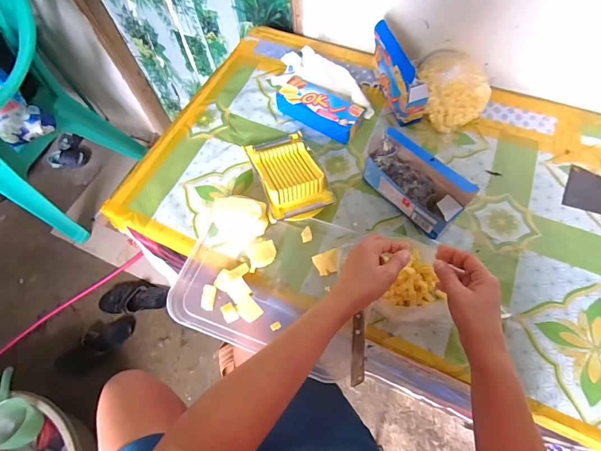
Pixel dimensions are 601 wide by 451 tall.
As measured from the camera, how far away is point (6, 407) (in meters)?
0.967

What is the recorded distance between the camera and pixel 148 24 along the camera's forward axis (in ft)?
3.738

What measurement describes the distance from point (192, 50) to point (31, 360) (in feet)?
4.288

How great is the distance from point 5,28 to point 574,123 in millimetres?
1683

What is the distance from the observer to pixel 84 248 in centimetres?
142.7

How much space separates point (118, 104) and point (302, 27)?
4.008 ft

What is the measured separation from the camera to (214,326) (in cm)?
51.7

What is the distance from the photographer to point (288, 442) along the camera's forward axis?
457 mm

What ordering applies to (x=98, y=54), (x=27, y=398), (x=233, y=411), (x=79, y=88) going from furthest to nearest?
(x=79, y=88)
(x=98, y=54)
(x=27, y=398)
(x=233, y=411)

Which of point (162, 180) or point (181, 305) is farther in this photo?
point (162, 180)

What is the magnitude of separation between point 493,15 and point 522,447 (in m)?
0.703

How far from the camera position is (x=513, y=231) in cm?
55.7

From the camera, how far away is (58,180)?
1.539m

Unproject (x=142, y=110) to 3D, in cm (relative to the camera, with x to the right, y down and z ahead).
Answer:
(-72.7, -53.0, 149.3)

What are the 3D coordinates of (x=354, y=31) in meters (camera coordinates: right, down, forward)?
(0.126, -0.457, 0.763)

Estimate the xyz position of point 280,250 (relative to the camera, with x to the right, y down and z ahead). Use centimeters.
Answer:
(-3.6, 4.4, 56.5)

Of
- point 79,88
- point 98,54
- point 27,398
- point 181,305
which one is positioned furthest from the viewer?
point 79,88

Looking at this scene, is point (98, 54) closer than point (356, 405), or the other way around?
point (356, 405)

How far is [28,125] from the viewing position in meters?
1.086

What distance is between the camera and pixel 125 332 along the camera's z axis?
4.135ft

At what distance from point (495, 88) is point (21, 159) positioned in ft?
4.680

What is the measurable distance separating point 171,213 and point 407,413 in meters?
1.012

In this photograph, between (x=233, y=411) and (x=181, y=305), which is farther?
(x=181, y=305)
